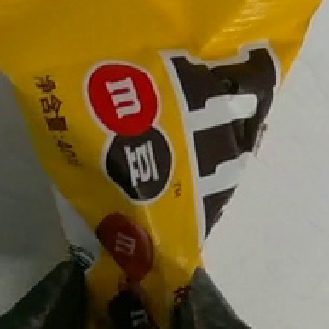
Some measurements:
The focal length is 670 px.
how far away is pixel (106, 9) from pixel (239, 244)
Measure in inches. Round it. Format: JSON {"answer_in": 4}
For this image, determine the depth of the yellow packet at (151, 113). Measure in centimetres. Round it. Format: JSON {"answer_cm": 11}
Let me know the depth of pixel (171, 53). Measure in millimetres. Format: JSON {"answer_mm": 114}
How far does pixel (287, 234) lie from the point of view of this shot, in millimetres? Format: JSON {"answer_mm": 213}
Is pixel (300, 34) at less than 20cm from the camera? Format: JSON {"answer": true}
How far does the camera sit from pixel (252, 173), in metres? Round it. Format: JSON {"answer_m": 0.19}
